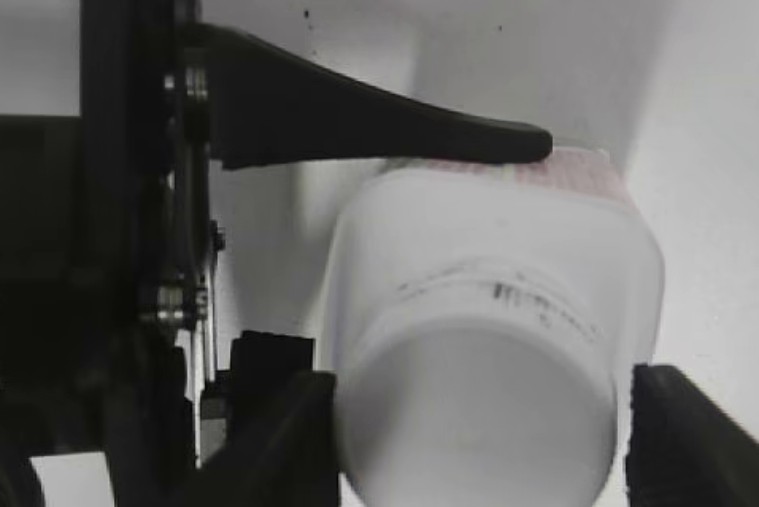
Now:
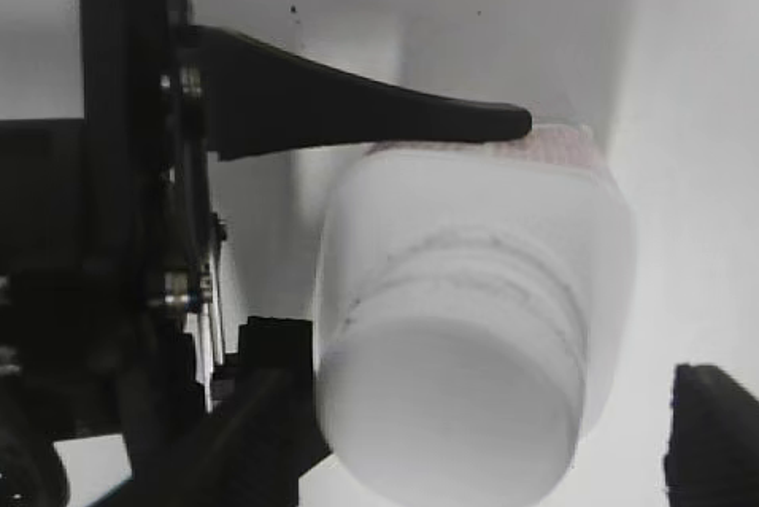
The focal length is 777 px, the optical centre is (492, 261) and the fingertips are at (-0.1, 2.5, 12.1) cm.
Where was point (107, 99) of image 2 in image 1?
[105, 97]
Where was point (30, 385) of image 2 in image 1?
[10, 400]
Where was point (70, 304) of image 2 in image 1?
[56, 316]
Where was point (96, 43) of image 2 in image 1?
[94, 40]
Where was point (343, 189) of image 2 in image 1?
[354, 209]
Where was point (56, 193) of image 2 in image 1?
[46, 195]
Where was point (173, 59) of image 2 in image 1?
[178, 59]
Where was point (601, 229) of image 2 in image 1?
[624, 263]
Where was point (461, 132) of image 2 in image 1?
[478, 152]
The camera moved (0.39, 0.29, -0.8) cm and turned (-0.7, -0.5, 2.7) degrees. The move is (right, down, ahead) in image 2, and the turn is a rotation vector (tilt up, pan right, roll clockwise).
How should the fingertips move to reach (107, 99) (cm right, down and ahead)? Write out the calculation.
Match in image 1: (105, 97)
Lens distortion: small
Without the rotation = (105, 97) rotated by (0.7, 0.5, -2.7) degrees = (105, 106)
Shift in y = 106 − 99 = 7 px, too small to triangulate
Depth by eye ≈ 14.3 cm
Right of the camera = (x − centre x) × depth / focal length = (107 − 492) × 14.3 / 777 = -7.1 cm
Down from the camera = (y − centre y) × depth / focal length = (99 − 261) × 14.3 / 777 = -3.0 cm
Offset = (right, down, depth) − fingertips = (-7.1, -3.0, 14.3) − (-0.1, 2.5, 12.1) = (-7.0, -5.5, 2.2) cm
Between the fingers? no
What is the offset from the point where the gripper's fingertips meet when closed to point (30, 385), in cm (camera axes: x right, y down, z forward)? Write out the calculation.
Match in image 1: (10, 400)
Lens distortion: small
Without the rotation = (10, 400) rotated by (0.7, 0.5, -2.7) degrees = (27, 412)
Shift in y = 412 − 385 = 27 px
Pixels from centre = 412 − 261 = 151 px
Depth = (focal length × move down − pixels from centre × move ahead) / shift = (777 × 0.29 − 151 × (-0.8)) / 27 = (225.33 − (-120.8)) / 27 = 346.13 / 27 = 12.8 cm
Right of the camera = (x − centre x) × depth / focal length = (30 − 492) × 12.8 / 777 = -7.6 cm
Down from the camera = (y − centre y) × depth / focal length = (385 − 261) × 12.8 / 777 = 2.0 cm
Offset = (right, down, depth) − fingertips = (-7.6, 2.0, 12.8) − (-0.1, 2.5, 12.1) = (-7.5, -0.5, 0.7) cm
Between the fingers? no
